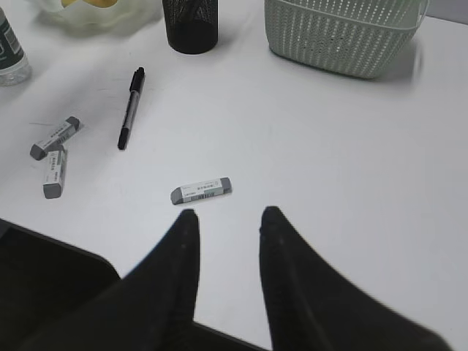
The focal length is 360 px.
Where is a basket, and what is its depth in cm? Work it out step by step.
Position in the image: (346, 36)
Opposite edges: (268, 39), (409, 39)
Apparent size = 409 - 268 = 141 px
Actual size ≈ 17.9 cm
Distance = focal length * actual size / apparent size = 360 * 17.9 / 141 = 45.7 cm
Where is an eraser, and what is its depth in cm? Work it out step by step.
Position in the image: (202, 190)
Opposite edges: (171, 197), (231, 184)
Apparent size = sqrt((231 - 171)^2 + (197 - 184)^2) = 61 px
Actual size ≈ 6.4 cm
Distance = focal length * actual size / apparent size = 360 * 6.4 / 61 = 37.8 cm
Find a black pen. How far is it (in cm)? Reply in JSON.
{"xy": [139, 77], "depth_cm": 47.1}
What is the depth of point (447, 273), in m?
0.341
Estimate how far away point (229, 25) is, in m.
0.557
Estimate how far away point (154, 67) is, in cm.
49.4
